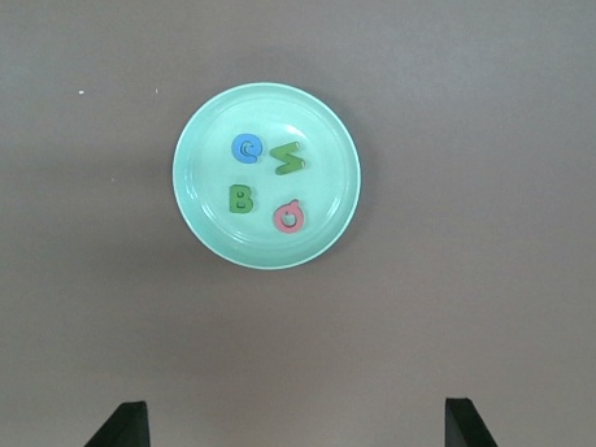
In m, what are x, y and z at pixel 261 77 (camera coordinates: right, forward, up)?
(-0.038, 0.533, 0.154)

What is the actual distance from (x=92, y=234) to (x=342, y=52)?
1.130 feet

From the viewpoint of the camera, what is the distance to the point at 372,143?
0.539 meters

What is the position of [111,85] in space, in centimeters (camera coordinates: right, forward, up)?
(-19.8, 54.7, 14.7)

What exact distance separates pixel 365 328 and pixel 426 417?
14.3cm

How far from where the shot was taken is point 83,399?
63.9 centimetres

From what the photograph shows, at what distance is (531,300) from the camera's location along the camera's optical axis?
56.5 cm

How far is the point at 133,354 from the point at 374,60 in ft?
1.448

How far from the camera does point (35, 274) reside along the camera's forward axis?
604mm

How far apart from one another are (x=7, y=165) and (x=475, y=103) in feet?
1.698

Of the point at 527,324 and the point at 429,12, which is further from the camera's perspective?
the point at 527,324

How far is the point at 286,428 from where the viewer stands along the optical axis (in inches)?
24.69

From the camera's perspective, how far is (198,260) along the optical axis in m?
0.585

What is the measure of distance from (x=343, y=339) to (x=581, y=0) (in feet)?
1.459

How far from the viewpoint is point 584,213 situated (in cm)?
53.7

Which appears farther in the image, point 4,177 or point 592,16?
point 4,177

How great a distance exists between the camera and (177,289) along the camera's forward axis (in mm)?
595

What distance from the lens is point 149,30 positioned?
531 millimetres

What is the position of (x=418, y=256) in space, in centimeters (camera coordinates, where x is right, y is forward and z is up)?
(13.7, 56.3, -3.8)

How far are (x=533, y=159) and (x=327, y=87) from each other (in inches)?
9.24
